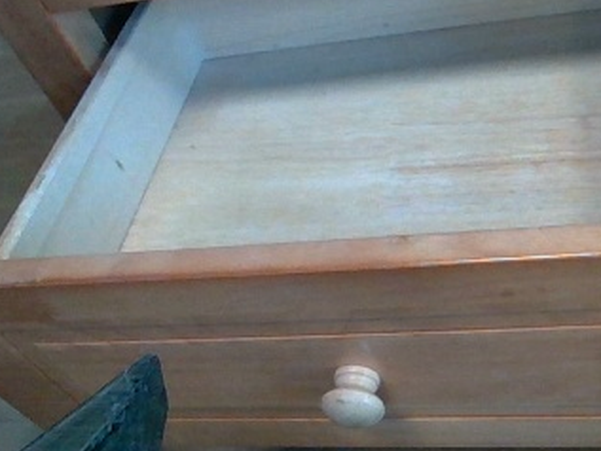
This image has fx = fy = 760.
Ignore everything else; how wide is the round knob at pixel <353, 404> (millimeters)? 21 mm
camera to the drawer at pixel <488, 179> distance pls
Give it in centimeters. 41.2 cm
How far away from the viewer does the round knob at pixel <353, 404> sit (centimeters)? 28.9 cm
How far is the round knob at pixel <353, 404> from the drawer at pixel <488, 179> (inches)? 6.6 in
